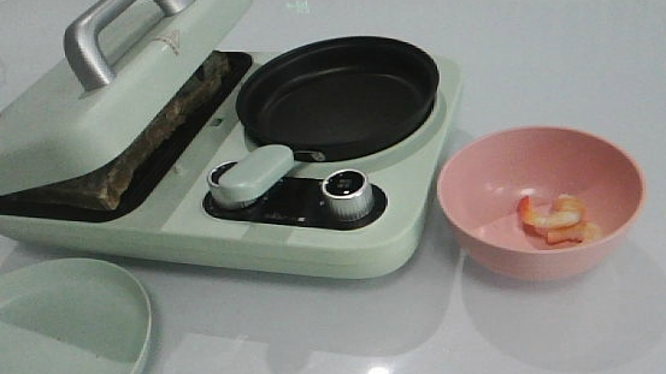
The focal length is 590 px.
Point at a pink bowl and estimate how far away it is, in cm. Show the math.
Position in the image: (542, 255)
Edge pixels: (440, 203), (642, 203)
Size in pixels = 642 - 440 = 202 px
True size ≈ 12.5 cm
Distance = focal length * true size / size in pixels = 590 * 12.5 / 202 = 36.5 cm
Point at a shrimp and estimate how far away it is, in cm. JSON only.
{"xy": [557, 220], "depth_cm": 40.8}
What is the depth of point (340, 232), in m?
0.385
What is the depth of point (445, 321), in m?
0.399
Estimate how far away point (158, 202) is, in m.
0.432
